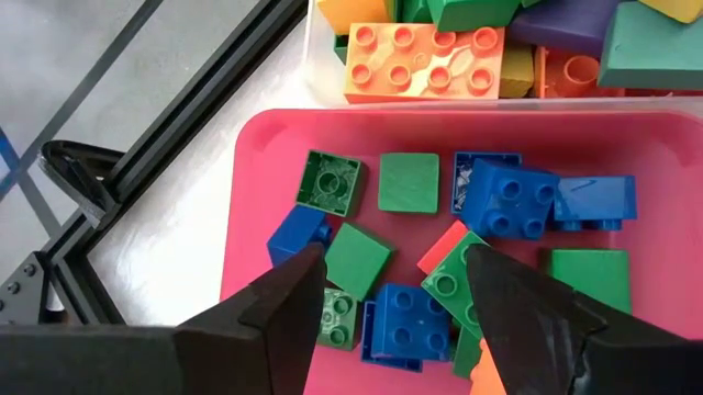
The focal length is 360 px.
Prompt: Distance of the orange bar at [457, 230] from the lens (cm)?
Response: 16.3

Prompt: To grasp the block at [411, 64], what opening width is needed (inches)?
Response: 1.2

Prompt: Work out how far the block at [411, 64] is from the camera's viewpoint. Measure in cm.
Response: 14.7

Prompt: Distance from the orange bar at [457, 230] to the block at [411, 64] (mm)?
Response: 76

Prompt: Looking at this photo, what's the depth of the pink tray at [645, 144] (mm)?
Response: 139

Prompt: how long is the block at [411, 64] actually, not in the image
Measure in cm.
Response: 6.2

